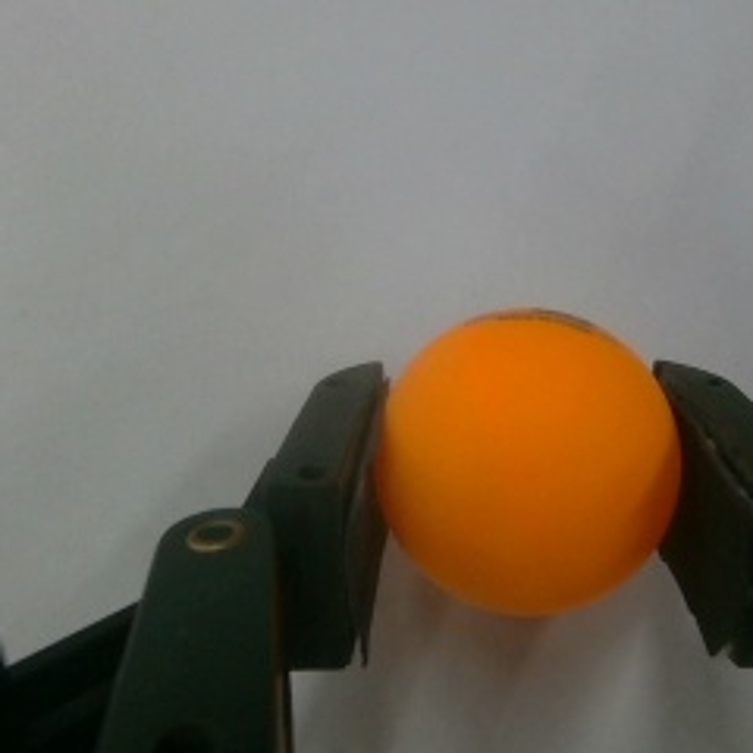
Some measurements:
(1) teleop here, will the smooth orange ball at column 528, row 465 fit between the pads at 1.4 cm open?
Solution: no
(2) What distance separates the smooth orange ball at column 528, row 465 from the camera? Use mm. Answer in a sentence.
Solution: In camera coordinates, the smooth orange ball at column 528, row 465 has a depth of 68 mm.
